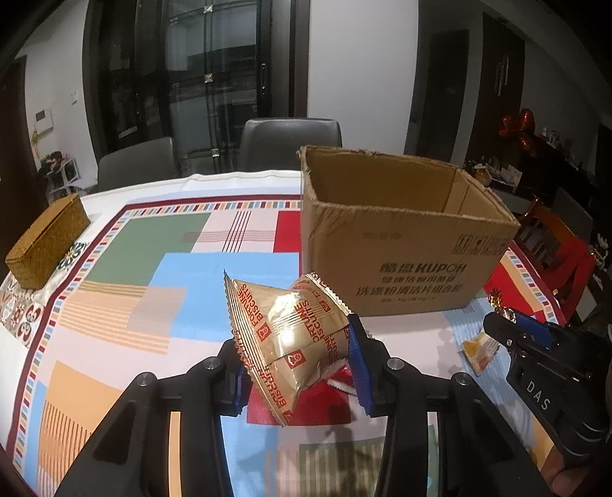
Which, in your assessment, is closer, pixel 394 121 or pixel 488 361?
pixel 488 361

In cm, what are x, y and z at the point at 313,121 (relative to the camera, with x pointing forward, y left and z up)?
(75.8, -3.9, 50.9)

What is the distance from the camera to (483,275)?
21.8cm

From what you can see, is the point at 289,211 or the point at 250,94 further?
the point at 250,94

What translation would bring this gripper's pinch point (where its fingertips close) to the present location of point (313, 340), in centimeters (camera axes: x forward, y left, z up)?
(-4.5, -0.4, 0.4)

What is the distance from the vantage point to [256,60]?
3.073ft

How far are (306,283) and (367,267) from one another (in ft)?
0.274

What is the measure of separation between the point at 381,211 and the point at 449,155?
287.1 centimetres

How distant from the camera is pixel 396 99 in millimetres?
1007

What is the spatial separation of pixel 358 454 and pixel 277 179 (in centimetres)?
56.7

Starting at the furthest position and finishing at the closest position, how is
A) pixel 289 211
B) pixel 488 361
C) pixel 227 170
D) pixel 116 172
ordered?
pixel 227 170, pixel 116 172, pixel 289 211, pixel 488 361

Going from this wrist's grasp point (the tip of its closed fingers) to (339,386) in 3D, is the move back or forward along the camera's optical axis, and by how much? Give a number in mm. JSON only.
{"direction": "forward", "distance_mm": 69}

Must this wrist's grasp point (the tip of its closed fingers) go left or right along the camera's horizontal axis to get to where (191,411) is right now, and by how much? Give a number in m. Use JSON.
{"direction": "left", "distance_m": 0.031}

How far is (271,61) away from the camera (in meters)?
0.949

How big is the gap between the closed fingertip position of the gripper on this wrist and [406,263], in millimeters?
122

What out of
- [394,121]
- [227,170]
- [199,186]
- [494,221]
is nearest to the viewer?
[494,221]

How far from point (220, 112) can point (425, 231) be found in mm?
1451

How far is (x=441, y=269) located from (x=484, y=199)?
0.420 ft

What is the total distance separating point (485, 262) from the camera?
202 mm

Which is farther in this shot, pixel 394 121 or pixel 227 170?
pixel 227 170

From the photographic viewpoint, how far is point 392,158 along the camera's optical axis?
27.0 centimetres

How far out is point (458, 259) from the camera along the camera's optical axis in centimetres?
19.7

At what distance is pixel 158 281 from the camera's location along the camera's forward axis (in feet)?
0.981

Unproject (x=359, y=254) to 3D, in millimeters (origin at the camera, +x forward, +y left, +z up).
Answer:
(192, -47, 5)

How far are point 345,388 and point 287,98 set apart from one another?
138.1 cm

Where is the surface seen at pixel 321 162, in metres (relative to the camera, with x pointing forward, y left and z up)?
(0.277, -0.022, 0.122)

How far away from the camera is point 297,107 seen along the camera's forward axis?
1080 mm
